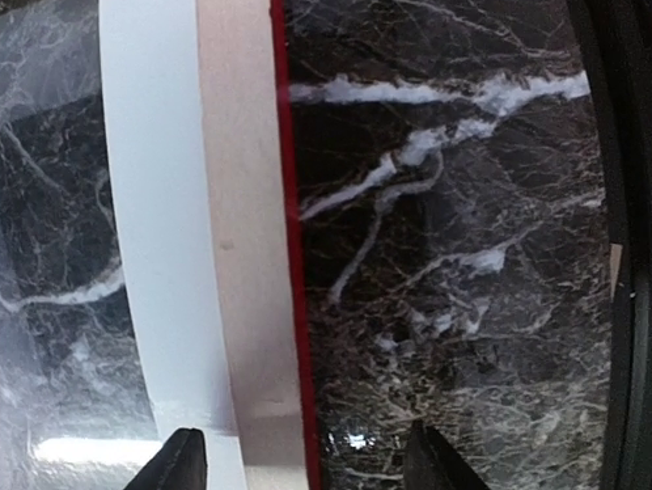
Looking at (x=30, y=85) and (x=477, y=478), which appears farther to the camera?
(x=30, y=85)

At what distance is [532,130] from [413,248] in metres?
0.042

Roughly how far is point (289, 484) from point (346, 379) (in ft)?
0.101

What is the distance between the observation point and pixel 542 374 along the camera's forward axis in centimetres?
11.1

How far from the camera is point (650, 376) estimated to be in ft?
0.374

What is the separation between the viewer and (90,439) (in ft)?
0.405

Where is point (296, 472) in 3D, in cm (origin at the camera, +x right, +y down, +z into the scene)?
(-0.7, 5.5, 9.8)

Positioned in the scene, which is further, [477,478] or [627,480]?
[627,480]

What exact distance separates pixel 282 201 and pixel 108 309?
0.066 m

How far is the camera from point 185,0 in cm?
9.5

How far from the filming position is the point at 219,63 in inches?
3.28

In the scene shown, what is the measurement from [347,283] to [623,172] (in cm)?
8.4

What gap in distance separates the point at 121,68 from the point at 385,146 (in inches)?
2.75

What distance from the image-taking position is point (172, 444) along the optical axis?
0.082 metres

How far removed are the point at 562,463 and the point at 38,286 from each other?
0.553ft

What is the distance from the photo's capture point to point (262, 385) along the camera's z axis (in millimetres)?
94

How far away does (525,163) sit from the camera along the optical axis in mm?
102

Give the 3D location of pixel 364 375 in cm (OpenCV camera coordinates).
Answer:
(1.0, 3.4, 11.3)

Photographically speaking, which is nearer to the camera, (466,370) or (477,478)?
(477,478)

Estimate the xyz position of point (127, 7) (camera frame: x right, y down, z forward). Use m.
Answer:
(-0.051, -0.061, 0.097)

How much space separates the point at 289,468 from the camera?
0.098m
